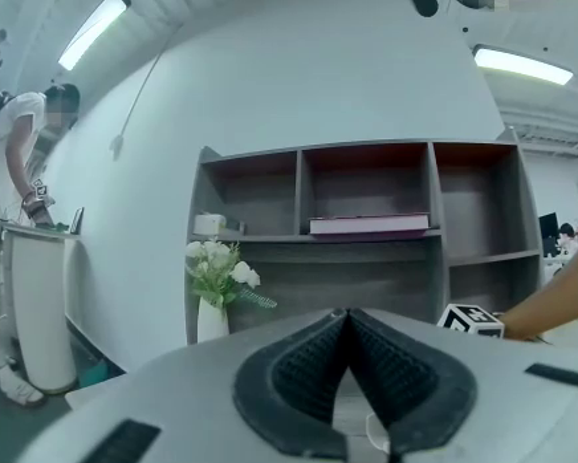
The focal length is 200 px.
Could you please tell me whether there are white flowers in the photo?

Yes, there are white flowers.

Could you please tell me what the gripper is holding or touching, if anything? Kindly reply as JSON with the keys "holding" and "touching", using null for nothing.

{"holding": null, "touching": null}

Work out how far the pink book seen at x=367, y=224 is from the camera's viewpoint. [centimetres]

From the lens, the pink book seen at x=367, y=224 is about 36.3 centimeters away.

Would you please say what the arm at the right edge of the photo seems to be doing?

Handling a patterned cube

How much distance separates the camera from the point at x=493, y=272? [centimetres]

Along the camera's viewing axis, the point at x=493, y=272 is 34.7 centimeters out.

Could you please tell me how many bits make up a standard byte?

Eight bits

